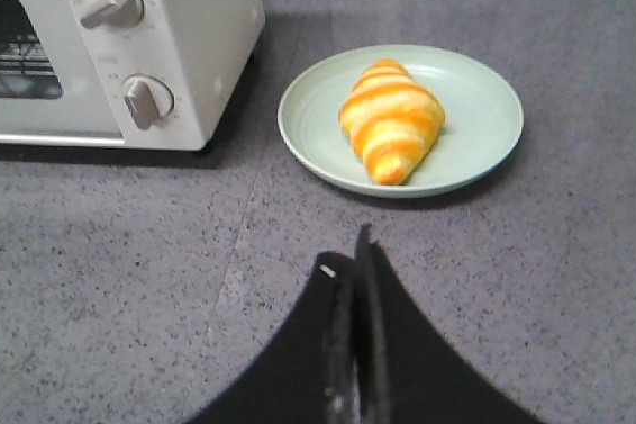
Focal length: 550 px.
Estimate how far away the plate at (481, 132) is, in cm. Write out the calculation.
True span: about 19.2 cm
Edge pixels: (278, 121), (523, 121)
Span in pixels = 523 - 278 = 245 px
Distance = focal length * true span / span in pixels = 550 * 19.2 / 245 = 43.1 cm
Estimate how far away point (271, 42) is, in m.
0.599
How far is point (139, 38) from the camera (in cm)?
35.9
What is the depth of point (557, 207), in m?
0.396
